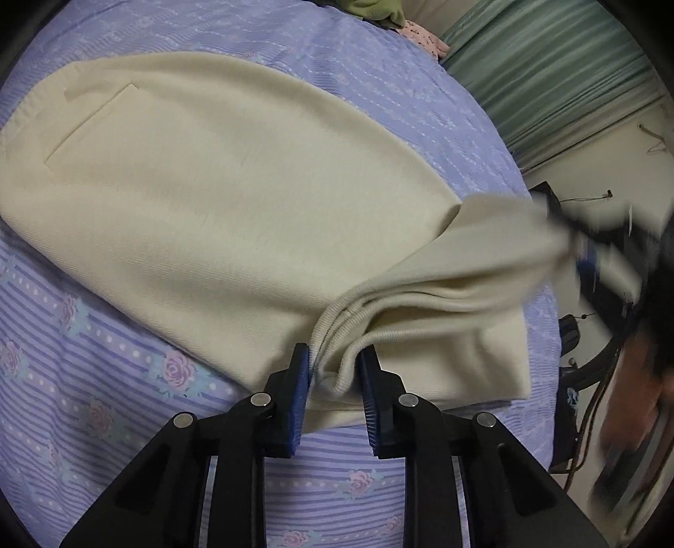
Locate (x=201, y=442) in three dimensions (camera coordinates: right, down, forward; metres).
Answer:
(-0.040, 0.048, 0.061)

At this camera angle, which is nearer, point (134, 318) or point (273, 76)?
point (134, 318)

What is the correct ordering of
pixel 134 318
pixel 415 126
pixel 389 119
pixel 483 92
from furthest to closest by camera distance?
1. pixel 483 92
2. pixel 415 126
3. pixel 389 119
4. pixel 134 318

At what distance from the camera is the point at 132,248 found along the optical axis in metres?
0.101

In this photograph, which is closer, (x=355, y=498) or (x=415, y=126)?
(x=355, y=498)

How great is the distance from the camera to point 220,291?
0.400 feet

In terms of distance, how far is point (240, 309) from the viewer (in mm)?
127

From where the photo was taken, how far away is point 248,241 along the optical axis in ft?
0.457

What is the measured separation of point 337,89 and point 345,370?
31.9 centimetres

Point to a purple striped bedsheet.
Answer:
[84, 337]

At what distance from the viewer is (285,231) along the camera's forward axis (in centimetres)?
15.6

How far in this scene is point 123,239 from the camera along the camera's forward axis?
3.87 inches

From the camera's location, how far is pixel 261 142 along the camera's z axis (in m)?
0.163

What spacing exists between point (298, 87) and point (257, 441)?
0.802ft

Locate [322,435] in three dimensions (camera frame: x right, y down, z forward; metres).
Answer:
(-0.007, 0.096, 0.146)

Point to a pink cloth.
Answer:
(421, 36)

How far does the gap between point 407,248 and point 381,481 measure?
192 millimetres

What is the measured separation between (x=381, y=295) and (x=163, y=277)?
11.5 cm

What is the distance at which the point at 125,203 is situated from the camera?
0.103 metres
